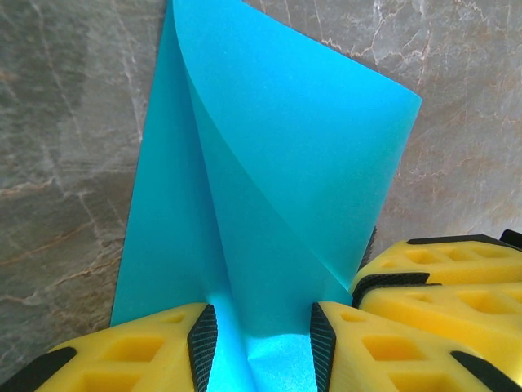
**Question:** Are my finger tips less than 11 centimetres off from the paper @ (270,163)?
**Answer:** Yep.

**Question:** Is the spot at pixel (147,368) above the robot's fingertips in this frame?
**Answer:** Nope.

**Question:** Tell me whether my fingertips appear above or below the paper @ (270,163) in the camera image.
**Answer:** Below.

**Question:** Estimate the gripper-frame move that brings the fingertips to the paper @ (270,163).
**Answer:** Right by 0.2 centimetres, then up by 4.2 centimetres, then forward by 1.3 centimetres.

